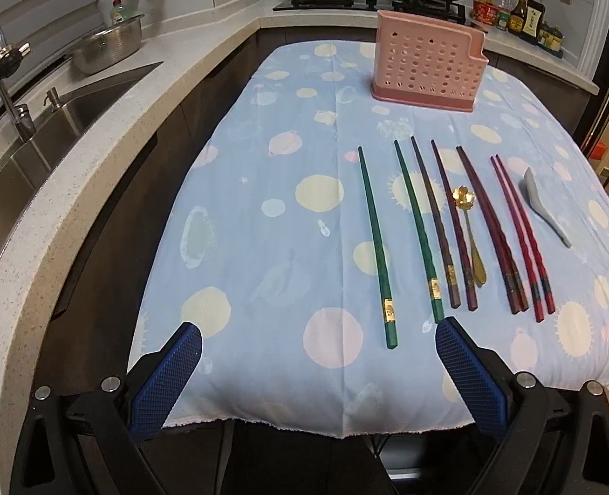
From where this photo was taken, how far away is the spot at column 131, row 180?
approximately 12.7 in
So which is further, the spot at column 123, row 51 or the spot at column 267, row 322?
the spot at column 123, row 51
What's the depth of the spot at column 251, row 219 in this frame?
approximately 11.0 in
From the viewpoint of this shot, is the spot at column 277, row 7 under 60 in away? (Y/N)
Y
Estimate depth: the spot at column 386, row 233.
approximately 10.3 in
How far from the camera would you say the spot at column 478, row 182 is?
approximately 11.6 in
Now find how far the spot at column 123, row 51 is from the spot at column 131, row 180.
approximately 23.9 in
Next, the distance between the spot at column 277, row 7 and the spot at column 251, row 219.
approximately 36.0 in
